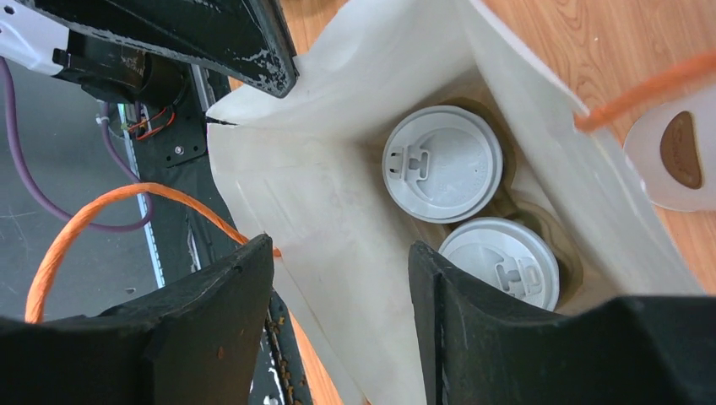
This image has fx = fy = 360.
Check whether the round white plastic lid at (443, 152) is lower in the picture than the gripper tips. no
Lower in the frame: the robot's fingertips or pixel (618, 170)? the robot's fingertips
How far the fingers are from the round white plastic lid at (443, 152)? 13.0 centimetres
